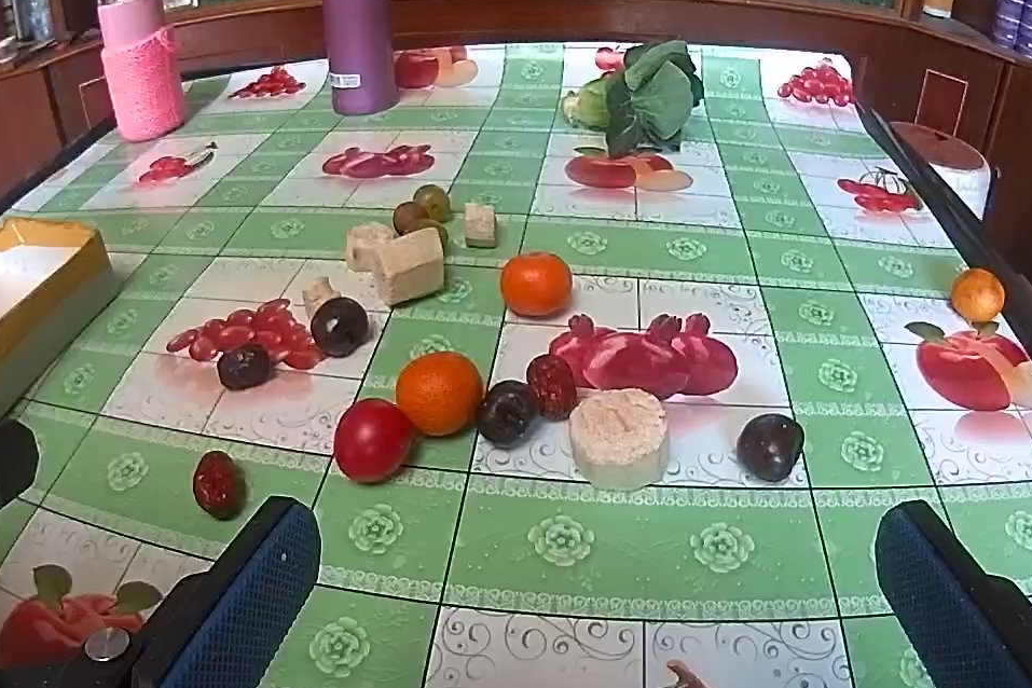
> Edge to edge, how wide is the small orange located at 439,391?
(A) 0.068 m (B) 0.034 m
B
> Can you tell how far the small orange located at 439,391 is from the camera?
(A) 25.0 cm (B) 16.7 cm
A
